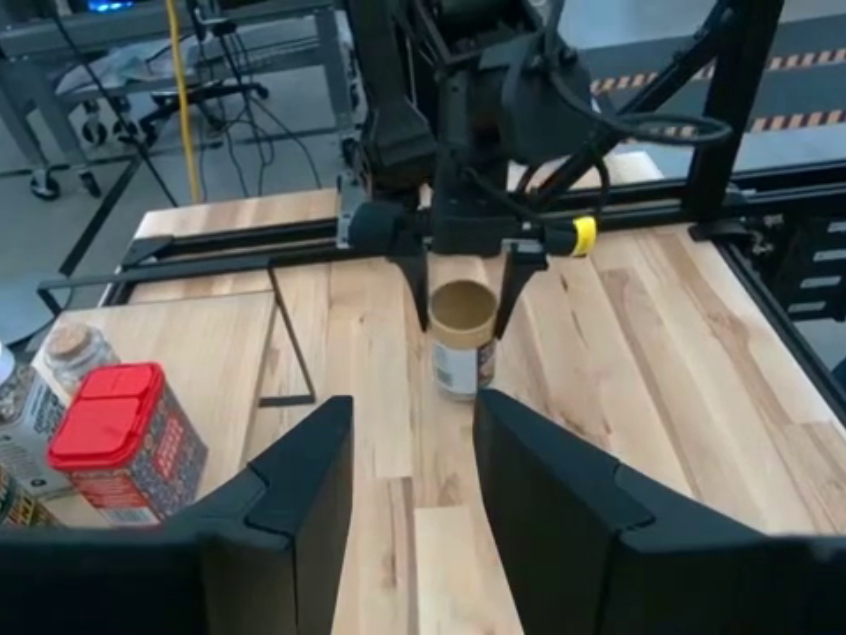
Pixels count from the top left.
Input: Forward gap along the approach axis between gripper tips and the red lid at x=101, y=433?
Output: 15.3 cm.
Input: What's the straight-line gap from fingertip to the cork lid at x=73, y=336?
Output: 34.0 cm.
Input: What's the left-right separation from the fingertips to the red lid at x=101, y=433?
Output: Left: 14.4 cm.
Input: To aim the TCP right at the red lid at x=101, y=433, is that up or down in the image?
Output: Down.
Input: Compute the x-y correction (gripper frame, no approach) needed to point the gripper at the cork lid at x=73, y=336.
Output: Left: 20.7 cm, down: 8.2 cm.
